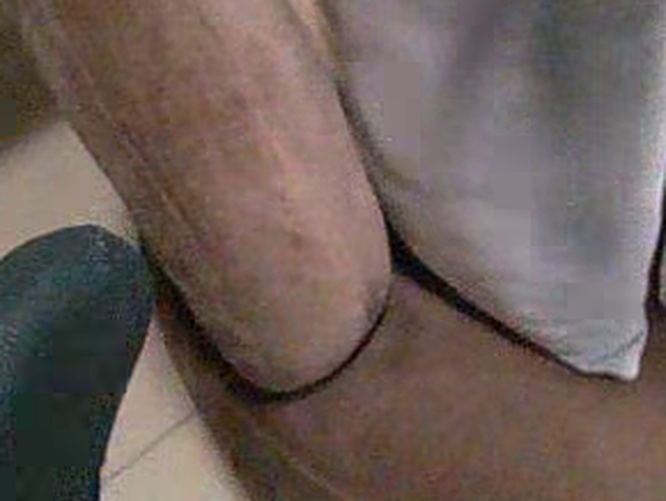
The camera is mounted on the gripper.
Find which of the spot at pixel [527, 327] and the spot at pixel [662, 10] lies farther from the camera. My answer is the spot at pixel [527, 327].
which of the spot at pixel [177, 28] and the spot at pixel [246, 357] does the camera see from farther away I'd go with the spot at pixel [246, 357].
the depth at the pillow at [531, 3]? 44.7cm, roughly.
